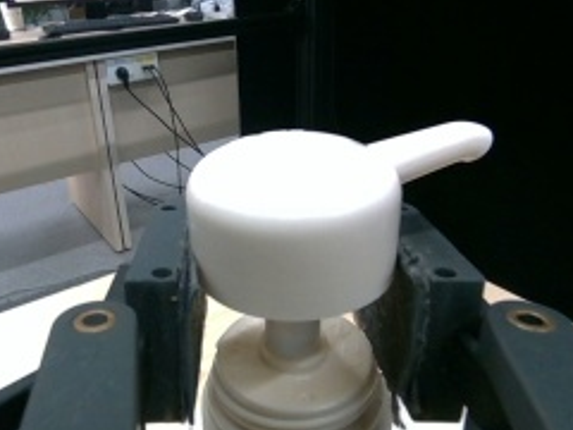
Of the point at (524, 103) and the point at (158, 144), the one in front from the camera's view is the point at (524, 103).
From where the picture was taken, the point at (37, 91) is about 5 feet away.
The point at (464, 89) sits 4 feet from the camera.
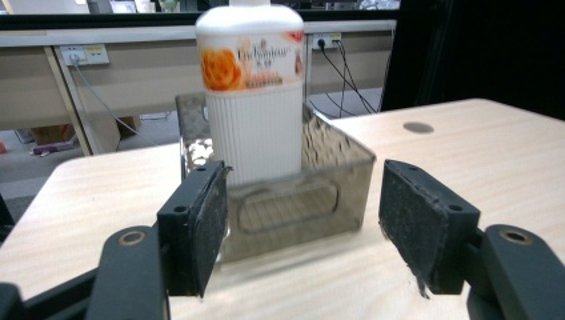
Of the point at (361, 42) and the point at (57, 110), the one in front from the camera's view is the point at (57, 110).
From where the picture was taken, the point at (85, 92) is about 5 feet away.
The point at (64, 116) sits 5 feet from the camera.
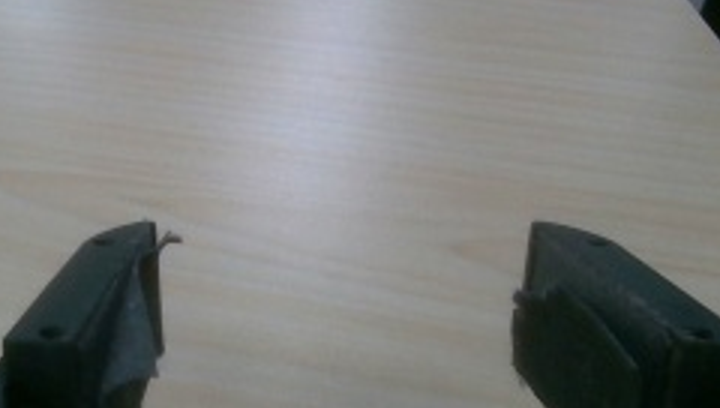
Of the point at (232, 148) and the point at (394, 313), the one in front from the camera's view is the point at (394, 313).
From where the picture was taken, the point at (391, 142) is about 1 foot away.
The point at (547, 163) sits 1 foot from the camera.
